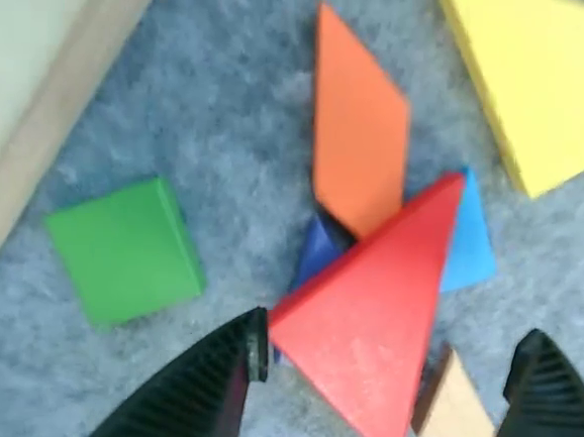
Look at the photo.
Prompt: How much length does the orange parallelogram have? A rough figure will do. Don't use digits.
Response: Five centimetres

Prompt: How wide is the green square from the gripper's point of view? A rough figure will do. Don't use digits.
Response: Four centimetres

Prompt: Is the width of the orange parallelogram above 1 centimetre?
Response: Yep

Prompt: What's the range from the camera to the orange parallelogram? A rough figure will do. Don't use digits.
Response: Twelve centimetres

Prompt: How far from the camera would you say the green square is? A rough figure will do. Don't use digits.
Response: Thirteen centimetres

